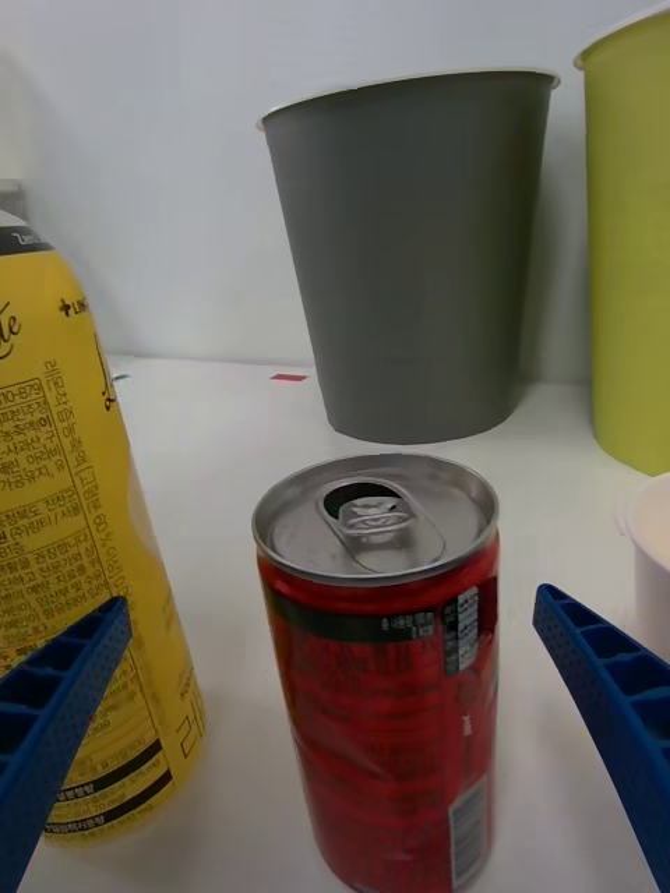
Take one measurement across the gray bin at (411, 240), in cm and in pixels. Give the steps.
True size ≈ 22.7 cm
Edges: (405, 80), (464, 435)
Size in pixels = √((464 − 405)² + (435 − 80)²) = 360 px
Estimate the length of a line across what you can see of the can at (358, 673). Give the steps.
True size ≈ 4.7 cm
Edges: (279, 673), (496, 673)
Size in pixels = 496 − 279 = 217 px
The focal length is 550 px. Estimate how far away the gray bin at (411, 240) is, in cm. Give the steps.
Distance = focal length × true size / size in pixels = 550 × 22.7 / 360 = 34.7 cm
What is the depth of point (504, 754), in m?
0.17
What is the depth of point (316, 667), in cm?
10.7
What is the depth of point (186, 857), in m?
0.15
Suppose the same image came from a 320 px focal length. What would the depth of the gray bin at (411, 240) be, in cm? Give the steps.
Distance = focal length × true size / size in pixels = 320 × 22.7 / 360 = 20.2 cm
